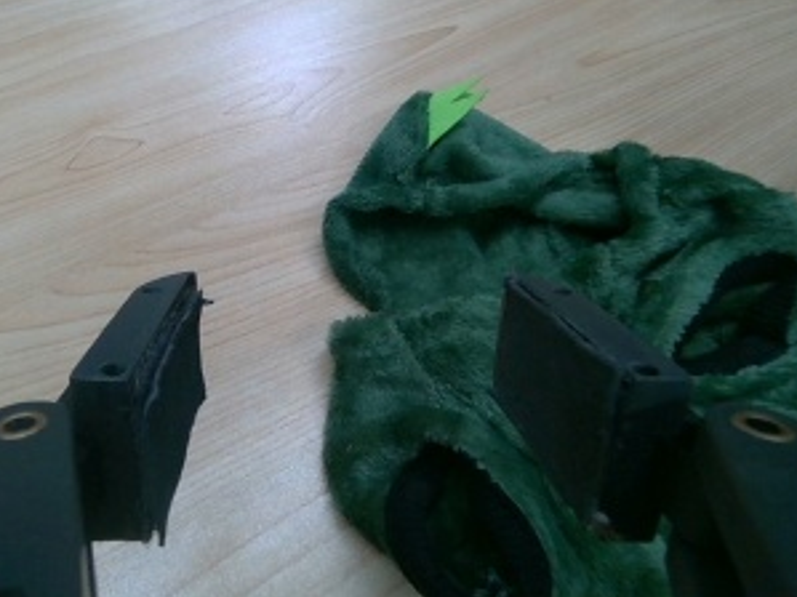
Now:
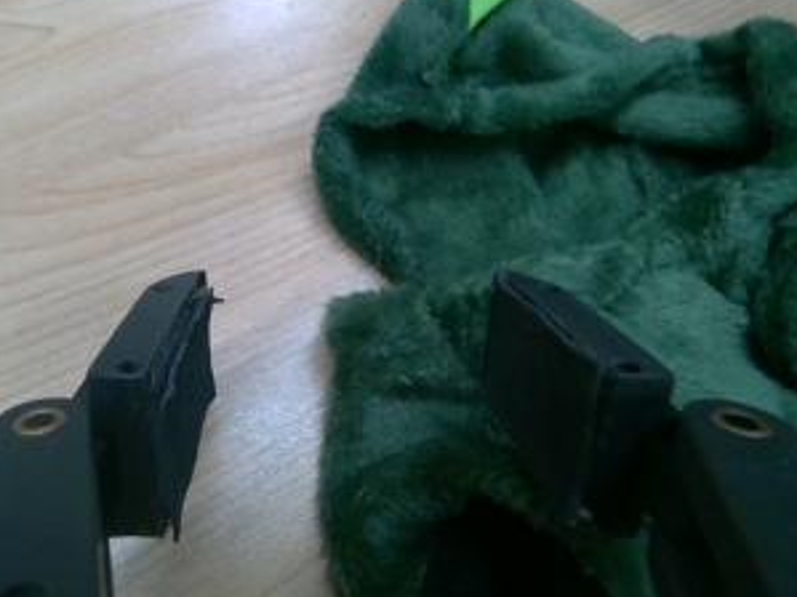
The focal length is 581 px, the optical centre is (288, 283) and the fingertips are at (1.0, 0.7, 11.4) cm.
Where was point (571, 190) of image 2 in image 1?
[506, 255]
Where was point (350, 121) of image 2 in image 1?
[348, 206]
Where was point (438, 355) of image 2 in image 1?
[403, 357]
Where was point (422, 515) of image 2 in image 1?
[390, 458]
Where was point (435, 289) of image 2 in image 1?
[401, 314]
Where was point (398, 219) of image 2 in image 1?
[381, 273]
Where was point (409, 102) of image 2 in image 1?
[387, 194]
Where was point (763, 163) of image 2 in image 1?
[624, 237]
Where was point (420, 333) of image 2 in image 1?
[391, 342]
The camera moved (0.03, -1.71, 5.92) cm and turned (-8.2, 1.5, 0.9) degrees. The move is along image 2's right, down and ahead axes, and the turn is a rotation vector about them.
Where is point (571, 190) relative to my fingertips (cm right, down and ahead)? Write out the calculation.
Match in image 1: (506, 255)
Lens distortion: small
With the camera's turn undone = (506, 255) rotated by (8.2, -1.5, -0.9) degrees = (491, 168)
Disparity in x = 491 − 571 = -80 px
Pixels from centre = 491 − 288 = 203 px
Depth = (focal length × move right − pixels from centre × move ahead) / disparity = (581 × 0.03 − 203 × 5.92) / (-80) = (17.43 − 1201.76) / (-80) = -1184.33 / (-80) = 14.8 cm
Right of the camera = (x − centre x) × depth / focal length = (571 − 288) × 14.8 / 581 = 7.2 cm
Down from the camera = (y − centre y) × depth / focal length = (190 − 283) × 14.8 / 581 = -2.4 cm
From the fingertips = (right, down, depth) − fingertips = (7.2, -2.4, 14.8) − (1.0, 0.7, 11.4) = (6.2, -3.1, 3.4) cm
Between the fingers? no
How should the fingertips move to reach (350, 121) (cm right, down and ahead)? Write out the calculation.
Match in image 1: (348, 206)
Lens distortion: small
With the camera's turn undone = (348, 206) rotated by (8.2, -1.5, -0.9) degrees = (332, 119)
Disparity in x = 332 − 350 = -18 px
Pixels from centre = 332 − 288 = 44 px
Depth = (focal length × move right − pixels from centre × move ahead) / disparity = (581 × 0.03 − 44 × 5.92) / (-18) = (17.43 − 260.48) / (-18) = -243.05 / (-18) = 13.5 cm
Right of the camera = (x − centre x) × depth / focal length = (350 − 288) × 13.5 / 581 = 1.4 cm
Down from the camera = (y − centre y) × depth / focal length = (121 − 283) × 13.5 / 581 = -3.8 cm
From the fingertips = (right, down, depth) − fingertips = (1.4, -3.8, 13.5) − (1.0, 0.7, 11.4) = (0.4, -4.5, 2.1) cm
Between the fingers? no
